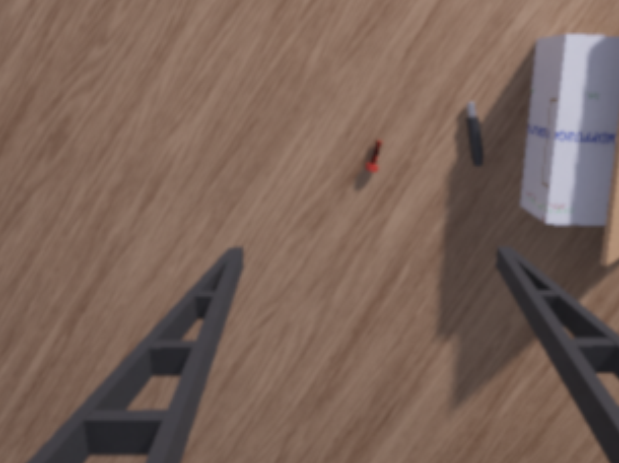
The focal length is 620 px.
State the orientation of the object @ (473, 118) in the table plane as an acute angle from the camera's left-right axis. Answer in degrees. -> 80
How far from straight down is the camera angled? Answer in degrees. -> 15
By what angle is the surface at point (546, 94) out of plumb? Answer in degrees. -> 0
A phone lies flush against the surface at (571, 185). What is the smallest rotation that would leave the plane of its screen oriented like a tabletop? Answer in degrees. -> 0
